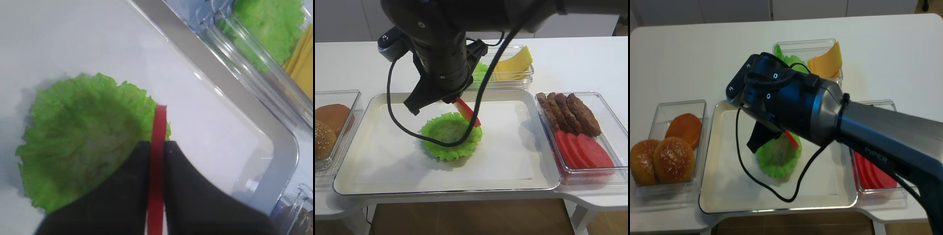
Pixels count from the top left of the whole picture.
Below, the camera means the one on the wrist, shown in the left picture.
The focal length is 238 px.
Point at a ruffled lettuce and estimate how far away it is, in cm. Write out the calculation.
Pixel: (82, 137)
Edge pixels: (22, 178), (131, 83)
Size in the image = sqrt((131 - 22)**2 + (178 - 83)**2) = 145 px
Real size ~ 10.3 cm
Distance = focal length * real size / size in the image = 238 * 10.3 / 145 = 16.9 cm
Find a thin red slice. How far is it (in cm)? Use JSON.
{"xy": [157, 147], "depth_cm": 11.8}
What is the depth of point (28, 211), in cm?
18.6
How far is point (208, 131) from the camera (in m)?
0.25
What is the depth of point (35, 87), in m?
0.19
